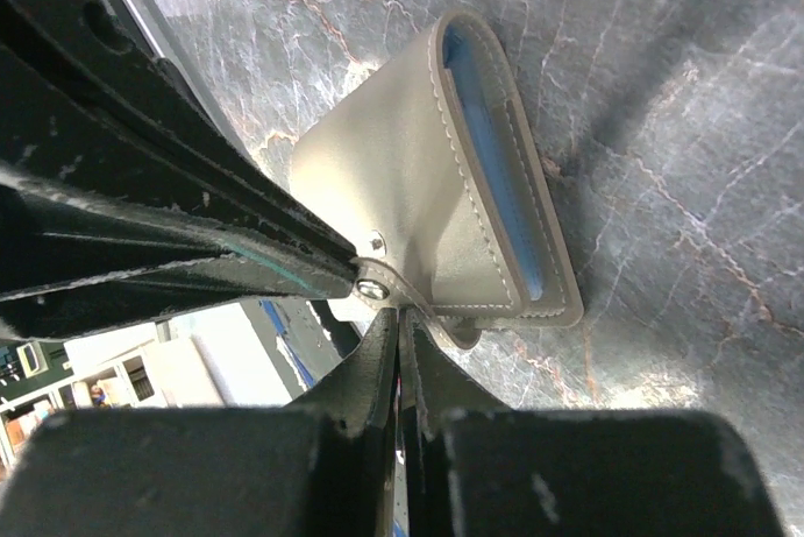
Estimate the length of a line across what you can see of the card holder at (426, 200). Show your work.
Actual size ~ 7.7 cm
Opposite edges: (381, 67), (470, 346)
Size in pixels = sqrt((470 - 381)**2 + (346 - 67)**2) = 293 px
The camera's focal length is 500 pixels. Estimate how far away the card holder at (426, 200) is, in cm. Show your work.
Distance from the camera = focal length * actual size / size in pixels = 500 * 7.7 / 293 = 13.1 cm
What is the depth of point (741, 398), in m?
0.101
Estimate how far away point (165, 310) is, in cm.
12.8
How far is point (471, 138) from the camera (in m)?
0.117
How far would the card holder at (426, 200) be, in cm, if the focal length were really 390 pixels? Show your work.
Distance from the camera = focal length * actual size / size in pixels = 390 * 7.7 / 293 = 10.2 cm
